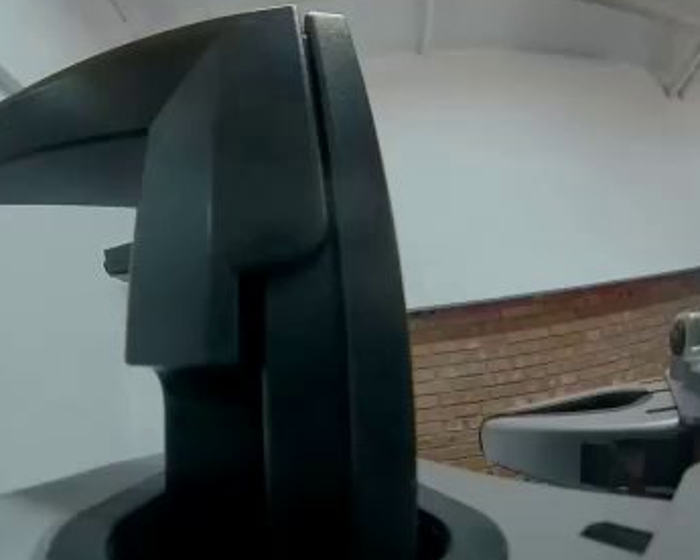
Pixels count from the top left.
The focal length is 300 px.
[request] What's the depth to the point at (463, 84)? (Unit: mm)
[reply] 1762
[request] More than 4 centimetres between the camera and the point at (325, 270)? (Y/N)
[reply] Y.
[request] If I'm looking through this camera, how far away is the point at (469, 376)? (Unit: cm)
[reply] 135
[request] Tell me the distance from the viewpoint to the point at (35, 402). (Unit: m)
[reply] 0.60
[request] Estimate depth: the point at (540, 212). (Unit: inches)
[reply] 58
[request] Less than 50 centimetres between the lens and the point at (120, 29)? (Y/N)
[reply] N.
